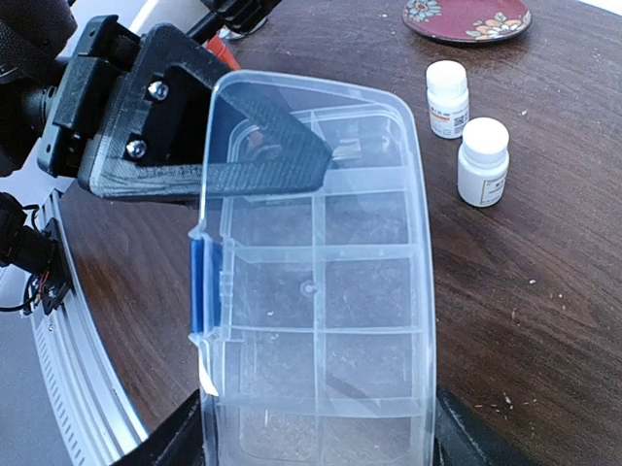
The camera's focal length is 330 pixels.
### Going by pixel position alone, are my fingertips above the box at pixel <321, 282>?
No.

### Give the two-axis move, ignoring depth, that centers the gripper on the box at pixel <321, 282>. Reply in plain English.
Before approaching the box at pixel <321, 282>, the arm must first move 0.0 cm to the left and 3.6 cm up.

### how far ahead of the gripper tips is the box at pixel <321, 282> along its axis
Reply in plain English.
The approach-axis offset between the TCP and the box at pixel <321, 282> is 1.7 cm.

